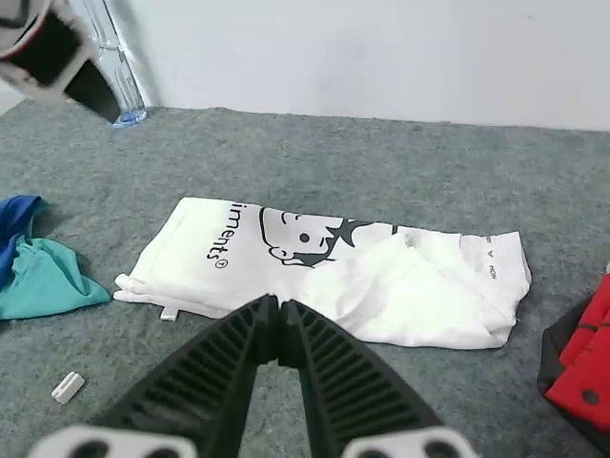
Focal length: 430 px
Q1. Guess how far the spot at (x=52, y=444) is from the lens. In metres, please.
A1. 0.066

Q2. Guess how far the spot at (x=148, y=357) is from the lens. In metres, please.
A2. 0.343

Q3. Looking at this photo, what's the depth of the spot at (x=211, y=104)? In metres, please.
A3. 0.662

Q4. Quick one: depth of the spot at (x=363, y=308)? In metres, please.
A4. 0.348

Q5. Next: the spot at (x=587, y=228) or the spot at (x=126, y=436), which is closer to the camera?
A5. spot at (x=126, y=436)

